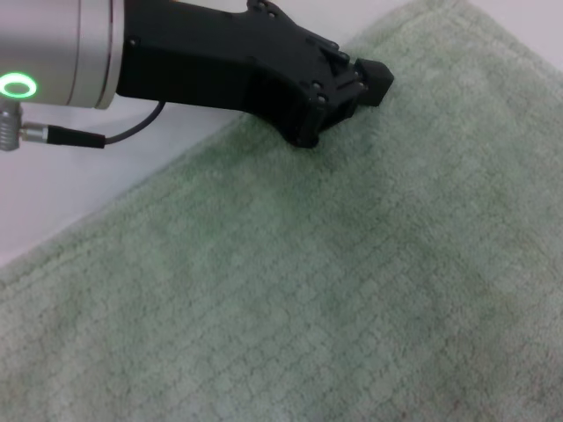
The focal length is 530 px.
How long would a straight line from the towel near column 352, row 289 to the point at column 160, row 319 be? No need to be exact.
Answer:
~4 inches
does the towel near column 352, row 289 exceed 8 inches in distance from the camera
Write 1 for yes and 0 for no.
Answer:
1
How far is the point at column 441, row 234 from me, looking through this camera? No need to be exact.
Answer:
~10 inches
